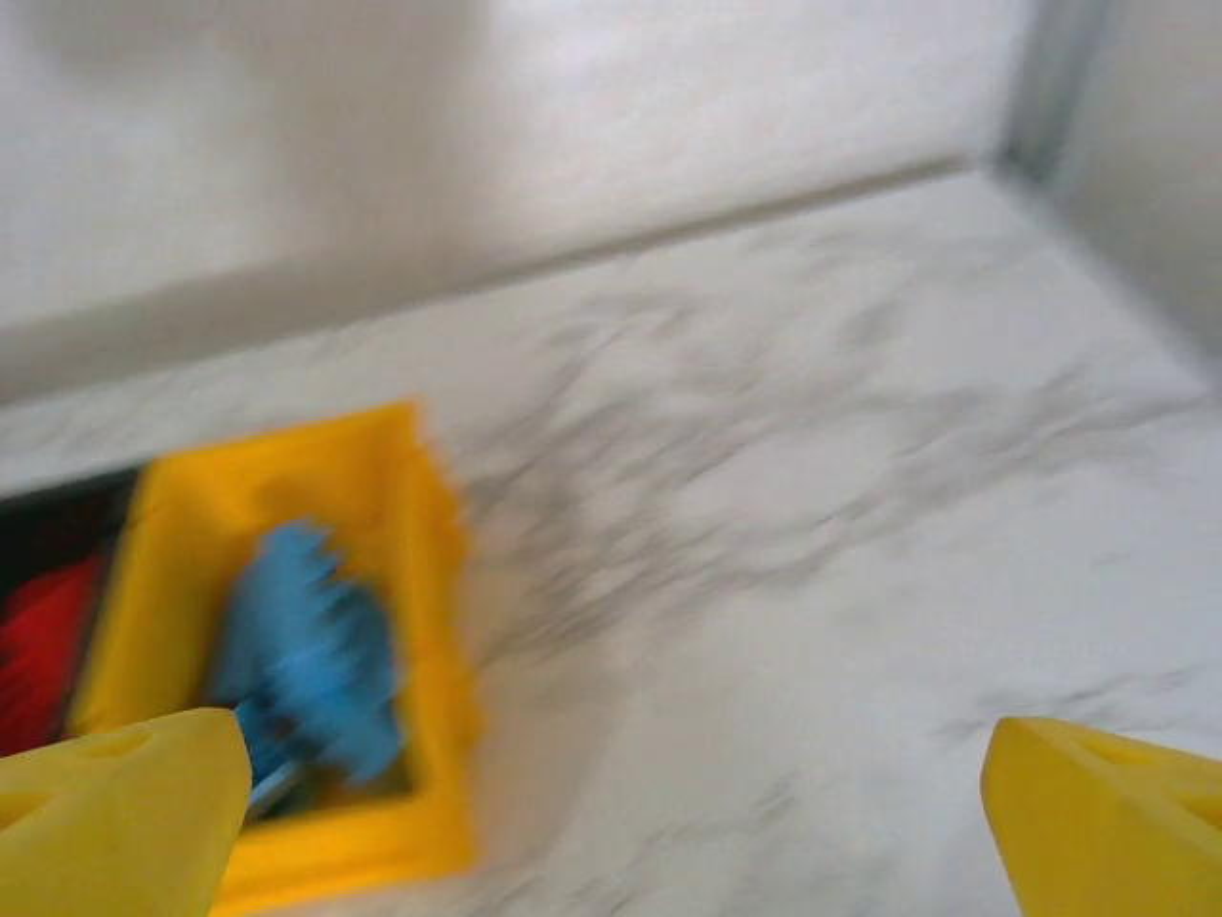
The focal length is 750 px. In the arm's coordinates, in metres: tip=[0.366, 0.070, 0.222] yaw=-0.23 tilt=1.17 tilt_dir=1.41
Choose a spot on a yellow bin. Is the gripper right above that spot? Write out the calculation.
Yellow bin: pixel (358, 472)
Spot straight below the gripper: below the image
Offset right in the image ~ -0.143 m
Offset up in the image ~ 0.190 m
Image right, in the arm's axes = (cos(yaw), sin(yaw)) = (cos(-0.23), sin(-0.23)) = (0.974, -0.228)
Image up, in the arm's axes = (-sin(yaw), cos(yaw)) = (0.228, 0.974)
Move = offset right * image right + offset up * image up = -0.143 * (0.974, -0.228) + 0.190 * (0.228, 0.974) = (-0.096, 0.218) m
New position = tip + move = (0.366, 0.070) + (-0.096, 0.218) = (0.270, 0.288) m
Distance to move = sqrt((-0.096)**2 + 0.218**2) = 0.238 m
Lined up (within 0.02 m)? 0.238 >= 0.02, so no
